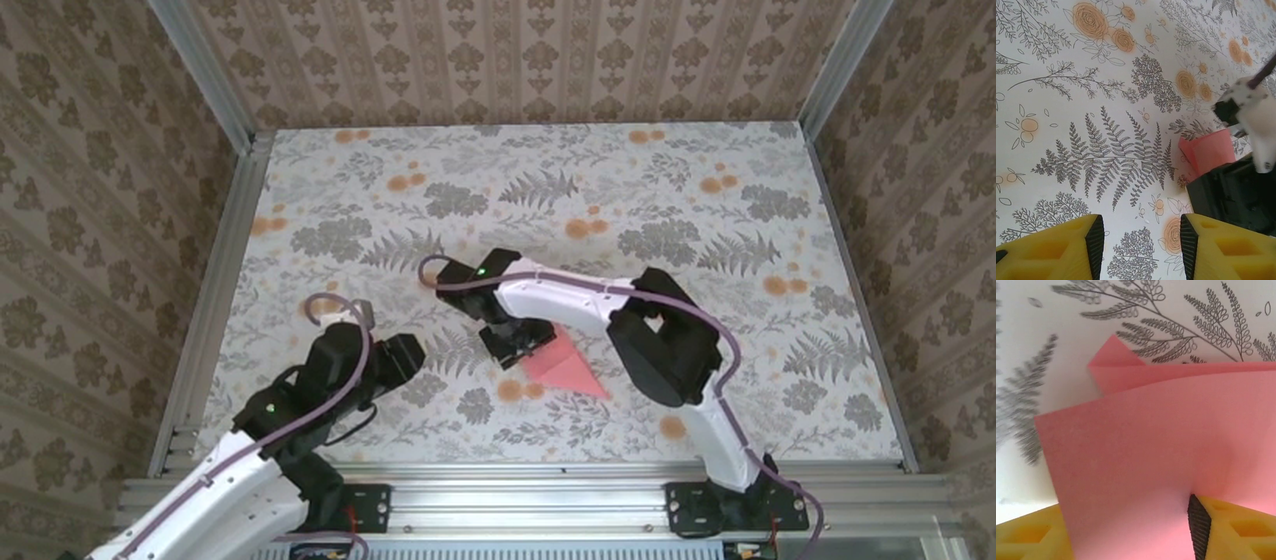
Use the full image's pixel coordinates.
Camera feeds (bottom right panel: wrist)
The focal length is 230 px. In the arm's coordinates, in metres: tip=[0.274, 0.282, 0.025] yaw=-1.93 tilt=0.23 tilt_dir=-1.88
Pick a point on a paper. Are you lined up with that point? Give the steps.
Paper: pixel (1171, 443)
Where the gripper would land: (1141, 506)
Gap right in the image ~ 0.008 m
Gap up in the image ~ 0.032 m
Image right, in the arm's axes = (cos(yaw), sin(yaw)) = (cos(-1.93), sin(-1.93)) = (-0.352, -0.936)
Image up, in the arm's axes = (-sin(yaw), cos(yaw)) = (0.936, -0.352)
Move = gap right * image right + gap up * image up = 0.008 * (-0.352, -0.936) + 0.032 * (0.936, -0.352) = (0.027, -0.019) m
Goal = tip + move = (0.274, 0.282) + (0.027, -0.019) = (0.301, 0.263) m
Distance to move = sqrt(0.027**2 + (-0.019)**2) = 0.033 m
Lined up (within 0.02 m)? 0.033 >= 0.02, so no
